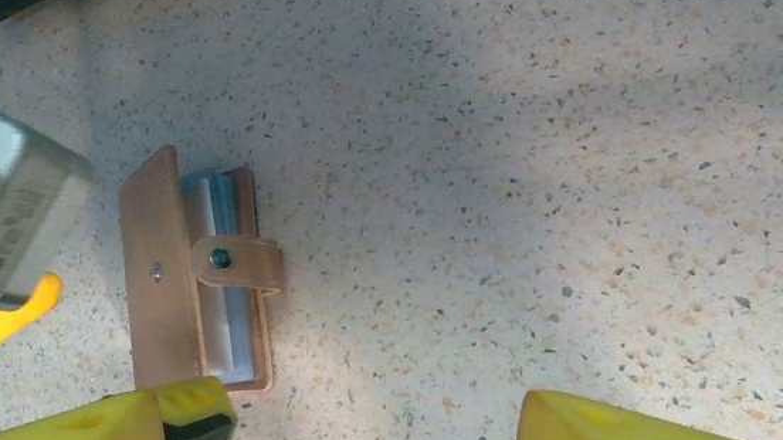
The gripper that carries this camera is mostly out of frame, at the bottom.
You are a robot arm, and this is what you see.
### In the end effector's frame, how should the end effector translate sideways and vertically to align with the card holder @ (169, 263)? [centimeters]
left 7.1 cm and down 5.2 cm

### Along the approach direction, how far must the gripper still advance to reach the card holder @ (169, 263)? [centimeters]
13.5 cm

